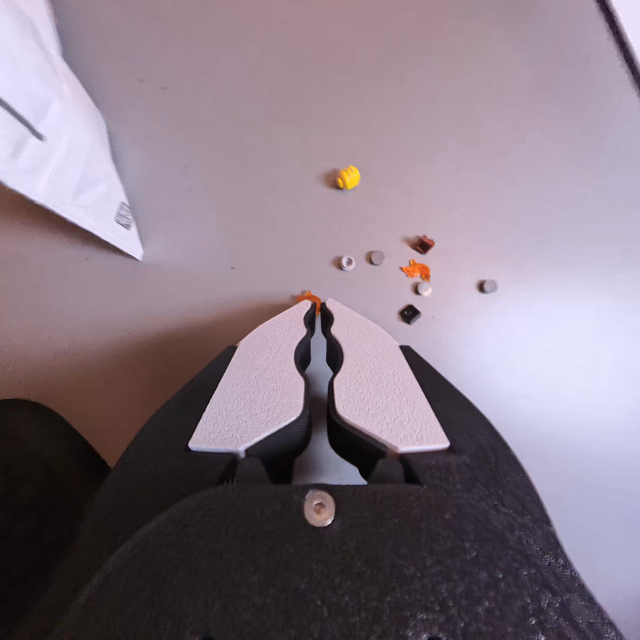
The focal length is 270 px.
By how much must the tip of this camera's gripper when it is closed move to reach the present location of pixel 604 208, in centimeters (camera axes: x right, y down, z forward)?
(16.0, -5.4, 0.6)

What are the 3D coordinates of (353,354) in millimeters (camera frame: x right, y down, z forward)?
(12, 12, 92)

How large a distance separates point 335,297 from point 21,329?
0.588ft

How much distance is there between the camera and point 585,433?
14.9cm

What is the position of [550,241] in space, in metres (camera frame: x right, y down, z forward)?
(0.130, -0.044, 0.151)

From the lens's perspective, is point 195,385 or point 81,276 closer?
point 195,385

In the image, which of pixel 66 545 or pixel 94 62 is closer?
pixel 66 545

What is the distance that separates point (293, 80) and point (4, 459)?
0.250m

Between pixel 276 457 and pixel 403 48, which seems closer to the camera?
pixel 276 457

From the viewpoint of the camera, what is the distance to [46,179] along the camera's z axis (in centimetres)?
9.1

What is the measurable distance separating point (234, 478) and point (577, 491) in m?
0.194

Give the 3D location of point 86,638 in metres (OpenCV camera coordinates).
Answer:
(-0.032, 0.043, 0.036)

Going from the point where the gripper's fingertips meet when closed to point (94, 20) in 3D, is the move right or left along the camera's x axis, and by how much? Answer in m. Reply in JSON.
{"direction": "left", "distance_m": 0.129}

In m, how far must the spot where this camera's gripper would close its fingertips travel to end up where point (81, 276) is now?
0.136

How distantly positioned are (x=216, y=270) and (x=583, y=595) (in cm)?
16.6

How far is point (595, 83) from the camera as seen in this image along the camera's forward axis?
0.151m

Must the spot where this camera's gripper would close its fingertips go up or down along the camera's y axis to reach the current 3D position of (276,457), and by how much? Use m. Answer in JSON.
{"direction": "down", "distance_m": 0.044}

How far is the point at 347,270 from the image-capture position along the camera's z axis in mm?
150

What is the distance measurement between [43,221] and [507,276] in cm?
26.5

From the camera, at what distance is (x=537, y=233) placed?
151 millimetres

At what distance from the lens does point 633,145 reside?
15.1cm

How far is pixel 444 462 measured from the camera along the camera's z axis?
61 mm

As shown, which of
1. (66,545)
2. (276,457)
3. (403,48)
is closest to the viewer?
(276,457)

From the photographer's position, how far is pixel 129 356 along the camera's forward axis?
0.498 ft

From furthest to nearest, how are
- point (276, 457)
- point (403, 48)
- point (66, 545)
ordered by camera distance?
point (403, 48) → point (66, 545) → point (276, 457)

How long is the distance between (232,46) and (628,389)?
0.968ft

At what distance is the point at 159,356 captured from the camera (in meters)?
0.152
